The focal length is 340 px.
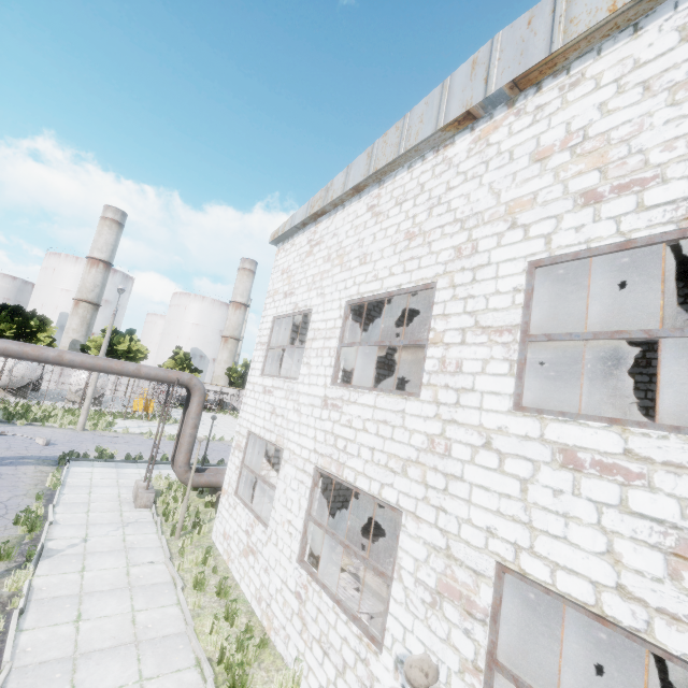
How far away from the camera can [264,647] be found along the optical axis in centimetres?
734

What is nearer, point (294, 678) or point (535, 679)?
point (294, 678)

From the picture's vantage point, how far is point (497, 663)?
4039mm

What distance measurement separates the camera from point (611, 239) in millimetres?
4105

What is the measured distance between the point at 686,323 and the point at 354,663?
12.6 metres

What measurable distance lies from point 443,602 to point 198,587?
6.54 m

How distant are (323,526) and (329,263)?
6596mm

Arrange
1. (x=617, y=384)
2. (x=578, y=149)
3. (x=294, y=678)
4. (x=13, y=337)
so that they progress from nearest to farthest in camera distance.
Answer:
(x=578, y=149)
(x=294, y=678)
(x=617, y=384)
(x=13, y=337)

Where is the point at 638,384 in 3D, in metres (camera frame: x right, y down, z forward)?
(9.35, 1.28, 10.95)

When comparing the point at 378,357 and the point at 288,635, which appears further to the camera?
the point at 378,357

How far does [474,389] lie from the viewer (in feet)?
16.7

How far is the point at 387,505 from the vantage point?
19.5 feet

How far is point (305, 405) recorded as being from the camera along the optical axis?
8.91m

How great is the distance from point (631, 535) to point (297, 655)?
6721 millimetres

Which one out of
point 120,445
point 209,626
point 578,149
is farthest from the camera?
point 120,445

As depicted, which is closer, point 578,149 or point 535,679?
point 578,149

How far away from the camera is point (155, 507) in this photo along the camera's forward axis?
1355 centimetres

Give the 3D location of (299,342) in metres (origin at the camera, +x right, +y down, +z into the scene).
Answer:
(-1.79, -0.06, 13.77)

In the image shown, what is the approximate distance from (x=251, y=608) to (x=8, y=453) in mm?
16218

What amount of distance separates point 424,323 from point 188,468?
1288cm

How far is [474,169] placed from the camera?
6145 millimetres

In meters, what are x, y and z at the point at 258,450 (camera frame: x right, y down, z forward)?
(-3.16, 3.95, 12.70)

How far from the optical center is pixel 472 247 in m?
5.76
